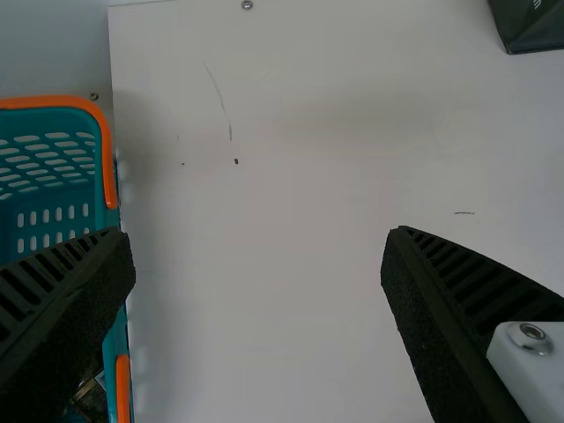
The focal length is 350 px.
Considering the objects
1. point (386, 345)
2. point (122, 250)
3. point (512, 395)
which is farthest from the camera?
point (386, 345)

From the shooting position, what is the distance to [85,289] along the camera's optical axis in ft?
0.279

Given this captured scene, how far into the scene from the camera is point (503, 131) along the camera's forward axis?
398mm

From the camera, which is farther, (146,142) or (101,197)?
(146,142)

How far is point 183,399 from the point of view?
320mm

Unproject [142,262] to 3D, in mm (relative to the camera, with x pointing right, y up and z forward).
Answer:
(-143, -57, 351)

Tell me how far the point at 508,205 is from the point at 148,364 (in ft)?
1.351

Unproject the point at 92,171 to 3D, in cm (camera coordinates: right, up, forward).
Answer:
(-25.9, 4.7, 46.5)

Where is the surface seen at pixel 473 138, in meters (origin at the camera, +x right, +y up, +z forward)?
(0.222, 0.078, 0.396)

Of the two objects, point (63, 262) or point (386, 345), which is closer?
point (63, 262)

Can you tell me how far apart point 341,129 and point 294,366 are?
10.08 inches

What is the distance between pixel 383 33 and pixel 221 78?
210mm

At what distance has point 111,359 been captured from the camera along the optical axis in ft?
0.882

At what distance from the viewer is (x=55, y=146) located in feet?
1.320

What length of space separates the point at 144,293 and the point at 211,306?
0.225ft

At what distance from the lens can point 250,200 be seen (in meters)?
0.370

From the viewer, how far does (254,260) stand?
355 mm

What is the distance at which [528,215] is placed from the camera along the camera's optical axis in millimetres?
376

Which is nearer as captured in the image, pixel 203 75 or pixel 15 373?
pixel 15 373

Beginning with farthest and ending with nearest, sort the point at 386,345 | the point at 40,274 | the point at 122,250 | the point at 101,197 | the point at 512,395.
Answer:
1. the point at 386,345
2. the point at 101,197
3. the point at 122,250
4. the point at 40,274
5. the point at 512,395

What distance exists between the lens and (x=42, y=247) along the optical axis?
1.606ft

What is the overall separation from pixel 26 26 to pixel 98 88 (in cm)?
13.1

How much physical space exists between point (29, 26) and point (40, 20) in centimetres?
2.0
